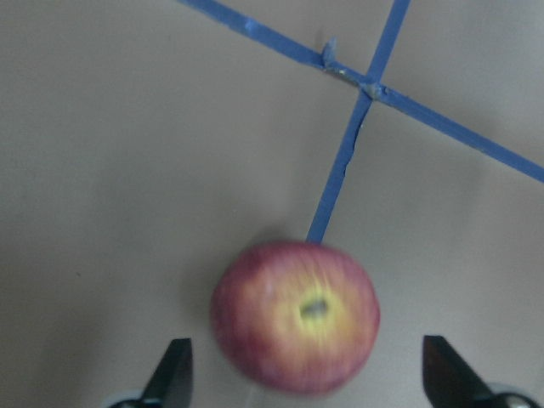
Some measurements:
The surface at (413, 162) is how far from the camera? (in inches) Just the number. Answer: 9.8
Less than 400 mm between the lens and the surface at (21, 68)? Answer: yes
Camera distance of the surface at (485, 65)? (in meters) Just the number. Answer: 0.260
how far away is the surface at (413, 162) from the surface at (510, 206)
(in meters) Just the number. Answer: 0.087
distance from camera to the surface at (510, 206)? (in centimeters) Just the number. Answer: 27.6
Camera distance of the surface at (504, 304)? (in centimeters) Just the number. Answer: 28.2
